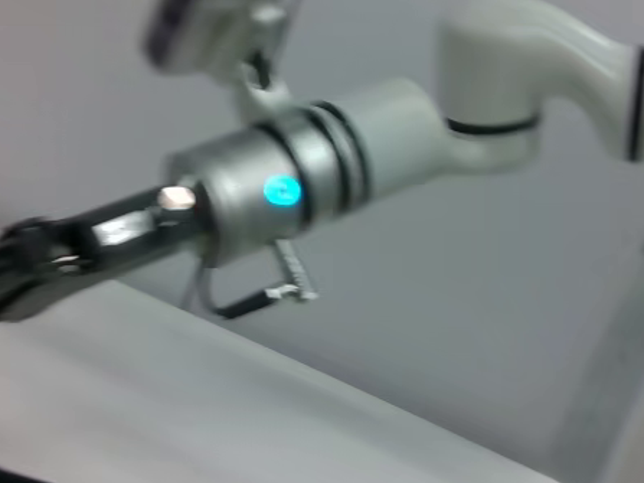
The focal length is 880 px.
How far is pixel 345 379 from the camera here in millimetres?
868

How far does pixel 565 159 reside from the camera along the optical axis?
81.5 cm

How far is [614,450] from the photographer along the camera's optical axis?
2.317 metres

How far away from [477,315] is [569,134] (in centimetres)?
18.6

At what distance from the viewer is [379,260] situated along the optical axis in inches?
33.51

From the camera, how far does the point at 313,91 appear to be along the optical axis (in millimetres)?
837

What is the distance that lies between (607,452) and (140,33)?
1.878 metres

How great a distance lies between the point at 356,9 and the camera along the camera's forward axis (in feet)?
2.690

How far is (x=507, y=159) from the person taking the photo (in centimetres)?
53.9

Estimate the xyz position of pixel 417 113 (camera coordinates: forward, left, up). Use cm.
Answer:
(51.0, -5.4, 7.4)

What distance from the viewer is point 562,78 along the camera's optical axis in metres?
0.515

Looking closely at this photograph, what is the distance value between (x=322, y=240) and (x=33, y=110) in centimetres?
31.7

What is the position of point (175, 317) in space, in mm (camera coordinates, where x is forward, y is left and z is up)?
(837, 141, -74)

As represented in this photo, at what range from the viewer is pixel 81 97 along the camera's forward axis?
864 millimetres

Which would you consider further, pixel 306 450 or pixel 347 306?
pixel 347 306

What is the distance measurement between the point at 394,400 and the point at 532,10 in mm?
457

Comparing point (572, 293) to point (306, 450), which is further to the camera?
point (572, 293)

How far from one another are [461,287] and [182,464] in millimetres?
376

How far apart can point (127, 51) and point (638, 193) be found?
0.496m

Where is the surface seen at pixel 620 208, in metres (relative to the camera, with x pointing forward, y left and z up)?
(0.817, -0.269, 0.030)
